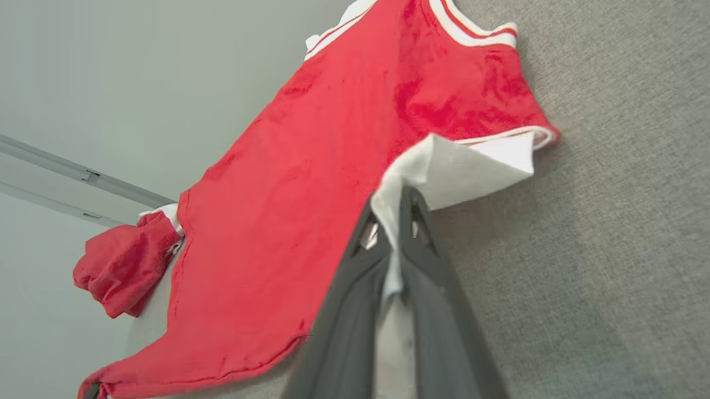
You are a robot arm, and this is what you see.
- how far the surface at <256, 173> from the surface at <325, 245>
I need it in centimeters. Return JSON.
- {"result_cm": 17.6}
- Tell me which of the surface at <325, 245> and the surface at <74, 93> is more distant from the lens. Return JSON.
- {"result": "surface at <74, 93>"}
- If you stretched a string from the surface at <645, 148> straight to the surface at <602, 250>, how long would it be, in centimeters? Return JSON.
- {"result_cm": 4.2}
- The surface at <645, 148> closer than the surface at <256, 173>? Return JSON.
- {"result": true}
